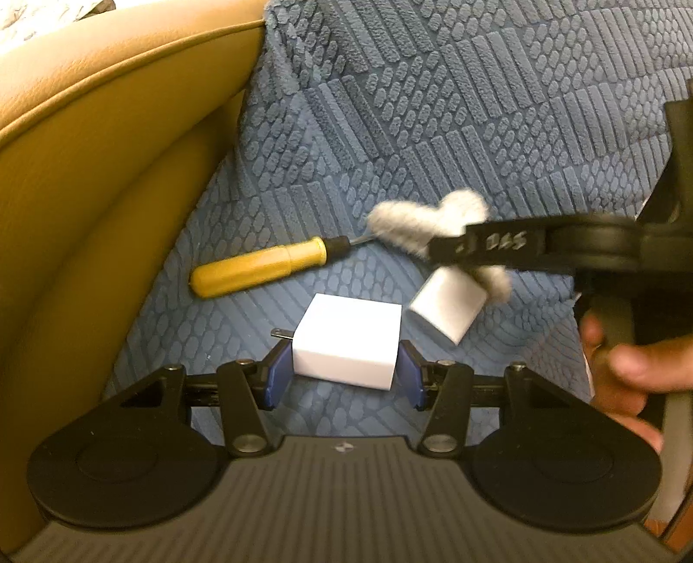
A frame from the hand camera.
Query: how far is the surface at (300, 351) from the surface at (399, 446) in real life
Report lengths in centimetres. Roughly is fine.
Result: 9 cm
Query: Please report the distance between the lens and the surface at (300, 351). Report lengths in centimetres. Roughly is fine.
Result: 14 cm
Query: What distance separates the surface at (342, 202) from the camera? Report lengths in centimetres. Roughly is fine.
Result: 24 cm
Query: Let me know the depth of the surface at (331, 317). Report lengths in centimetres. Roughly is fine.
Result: 16 cm
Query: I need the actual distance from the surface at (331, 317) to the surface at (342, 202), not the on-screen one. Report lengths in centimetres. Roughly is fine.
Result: 11 cm
